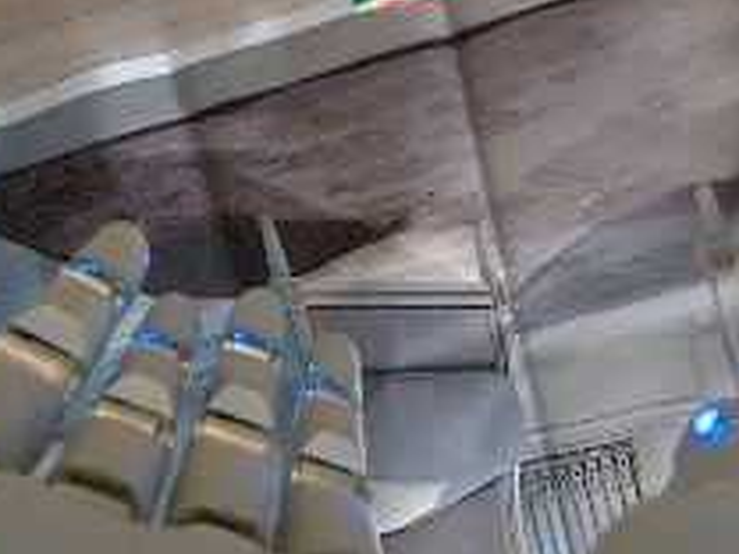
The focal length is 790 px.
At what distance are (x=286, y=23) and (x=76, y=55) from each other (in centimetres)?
17.8

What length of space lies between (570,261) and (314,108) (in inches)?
9.87

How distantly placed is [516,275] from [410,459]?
176 millimetres

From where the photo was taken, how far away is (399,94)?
0.678m

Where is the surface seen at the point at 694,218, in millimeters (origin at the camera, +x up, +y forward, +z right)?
(43, 679, 270)

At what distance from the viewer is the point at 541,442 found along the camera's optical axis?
2.288 feet

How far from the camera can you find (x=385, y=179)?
0.677 m

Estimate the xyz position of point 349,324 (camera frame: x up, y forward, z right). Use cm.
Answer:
(-4.0, 67.7, -1.9)

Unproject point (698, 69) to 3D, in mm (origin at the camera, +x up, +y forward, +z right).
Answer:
(156, 679, 269)

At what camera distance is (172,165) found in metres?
0.689

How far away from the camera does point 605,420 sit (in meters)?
0.689

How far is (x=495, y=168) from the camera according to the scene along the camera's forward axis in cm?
69.1

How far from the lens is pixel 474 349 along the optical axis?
27.17 inches

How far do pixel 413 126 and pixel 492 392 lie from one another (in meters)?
0.223

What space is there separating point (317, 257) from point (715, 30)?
0.371m

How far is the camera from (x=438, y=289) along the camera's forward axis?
2.231ft

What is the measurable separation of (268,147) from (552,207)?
24.8 cm

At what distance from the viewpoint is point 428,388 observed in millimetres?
681
